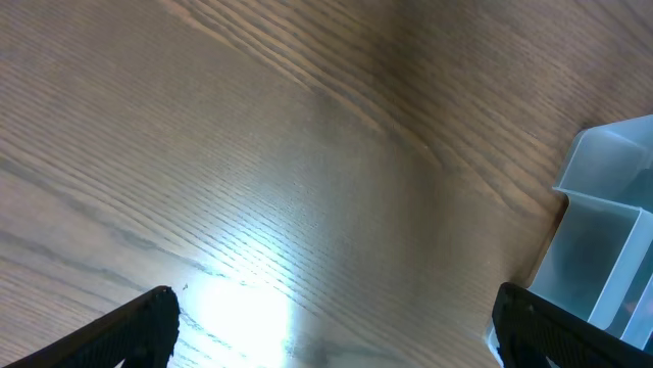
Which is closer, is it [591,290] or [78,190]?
[591,290]

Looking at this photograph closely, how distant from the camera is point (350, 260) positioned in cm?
31.5

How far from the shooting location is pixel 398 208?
0.313 metres

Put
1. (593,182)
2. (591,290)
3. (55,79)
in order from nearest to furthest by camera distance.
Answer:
(591,290), (55,79), (593,182)

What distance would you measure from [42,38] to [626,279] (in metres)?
0.493

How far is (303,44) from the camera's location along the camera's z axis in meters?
0.295

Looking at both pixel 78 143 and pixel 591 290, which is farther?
pixel 78 143

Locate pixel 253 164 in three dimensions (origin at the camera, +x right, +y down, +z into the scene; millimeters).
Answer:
(-68, -19, 302)

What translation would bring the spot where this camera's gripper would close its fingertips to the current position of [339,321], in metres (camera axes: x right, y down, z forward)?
(0.011, 0.099, 0.225)

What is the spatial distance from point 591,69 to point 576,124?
0.173 feet

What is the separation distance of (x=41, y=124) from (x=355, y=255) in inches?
12.01

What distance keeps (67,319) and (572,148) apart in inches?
19.97

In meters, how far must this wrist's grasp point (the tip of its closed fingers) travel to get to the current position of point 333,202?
0.215

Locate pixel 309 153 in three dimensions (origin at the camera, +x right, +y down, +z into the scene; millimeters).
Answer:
(-17, -28, 304)

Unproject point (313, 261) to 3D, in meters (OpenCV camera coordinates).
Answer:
(-0.014, 0.072, 0.314)

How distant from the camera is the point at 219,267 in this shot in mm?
309

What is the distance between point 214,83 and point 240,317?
21.8 centimetres

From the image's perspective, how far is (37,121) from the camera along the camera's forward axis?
0.947 feet

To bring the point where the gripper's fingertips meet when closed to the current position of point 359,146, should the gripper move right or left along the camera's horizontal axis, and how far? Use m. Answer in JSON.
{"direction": "right", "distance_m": 0.030}

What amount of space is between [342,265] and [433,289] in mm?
93

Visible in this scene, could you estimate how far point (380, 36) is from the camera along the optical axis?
11.71 inches

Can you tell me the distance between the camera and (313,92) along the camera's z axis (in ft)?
0.982

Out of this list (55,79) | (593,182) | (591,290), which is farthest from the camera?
(593,182)

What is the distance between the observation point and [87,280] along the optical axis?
0.304 metres

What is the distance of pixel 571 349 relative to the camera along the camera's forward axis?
0.207 feet

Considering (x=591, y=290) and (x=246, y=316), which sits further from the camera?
(x=246, y=316)

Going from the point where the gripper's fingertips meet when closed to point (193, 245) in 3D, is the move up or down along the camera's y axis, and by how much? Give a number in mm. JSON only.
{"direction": "down", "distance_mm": 23}
